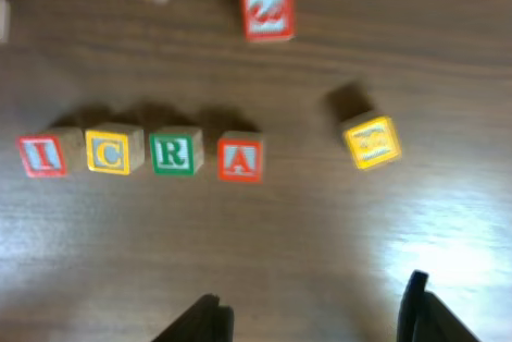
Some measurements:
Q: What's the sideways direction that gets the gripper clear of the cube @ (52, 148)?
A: right
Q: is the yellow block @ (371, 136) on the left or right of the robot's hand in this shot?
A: right
